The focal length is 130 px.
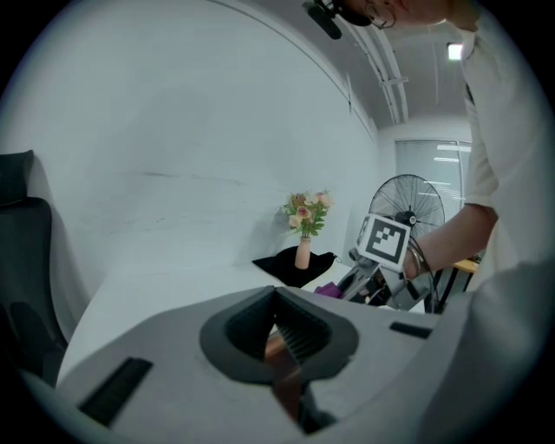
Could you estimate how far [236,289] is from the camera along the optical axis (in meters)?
0.341

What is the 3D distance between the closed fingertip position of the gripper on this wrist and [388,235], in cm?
15.9

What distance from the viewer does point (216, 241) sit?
42.9 centimetres

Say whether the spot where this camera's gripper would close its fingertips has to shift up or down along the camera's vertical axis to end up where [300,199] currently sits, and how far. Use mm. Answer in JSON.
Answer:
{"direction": "up", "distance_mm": 125}

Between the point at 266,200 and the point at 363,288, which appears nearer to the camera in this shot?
the point at 363,288

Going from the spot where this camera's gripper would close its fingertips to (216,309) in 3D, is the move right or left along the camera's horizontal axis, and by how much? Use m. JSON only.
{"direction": "left", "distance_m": 0.042}

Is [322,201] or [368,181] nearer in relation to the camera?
[322,201]

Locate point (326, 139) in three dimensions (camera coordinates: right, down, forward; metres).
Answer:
(0.315, -0.543, 0.742)

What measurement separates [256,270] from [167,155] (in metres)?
0.480

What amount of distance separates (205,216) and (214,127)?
299 millimetres

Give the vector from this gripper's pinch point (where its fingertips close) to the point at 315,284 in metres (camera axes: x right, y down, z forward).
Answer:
(0.117, 0.159, 0.299)

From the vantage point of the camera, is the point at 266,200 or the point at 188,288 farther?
the point at 266,200

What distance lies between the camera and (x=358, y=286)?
0.535 feet

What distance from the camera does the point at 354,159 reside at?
1065 millimetres

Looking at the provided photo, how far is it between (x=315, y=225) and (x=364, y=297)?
1.009ft

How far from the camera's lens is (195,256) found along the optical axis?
38.9 cm

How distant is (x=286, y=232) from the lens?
2.085 ft

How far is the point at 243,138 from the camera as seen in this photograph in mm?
423

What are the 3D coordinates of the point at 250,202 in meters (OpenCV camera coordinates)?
(-0.106, -0.075, 0.487)

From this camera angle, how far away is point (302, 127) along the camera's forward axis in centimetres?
59.6

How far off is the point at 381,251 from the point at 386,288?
0.061m

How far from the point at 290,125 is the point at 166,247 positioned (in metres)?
0.718

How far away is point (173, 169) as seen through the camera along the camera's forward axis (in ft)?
1.007

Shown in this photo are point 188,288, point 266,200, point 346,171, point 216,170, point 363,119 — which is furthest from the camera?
point 363,119

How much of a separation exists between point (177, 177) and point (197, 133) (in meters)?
0.154

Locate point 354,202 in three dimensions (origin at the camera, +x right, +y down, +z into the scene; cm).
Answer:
(74.3, -19.3, 116.7)

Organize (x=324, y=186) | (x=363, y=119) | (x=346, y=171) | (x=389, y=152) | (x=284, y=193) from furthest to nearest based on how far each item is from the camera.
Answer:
(x=389, y=152)
(x=363, y=119)
(x=346, y=171)
(x=324, y=186)
(x=284, y=193)
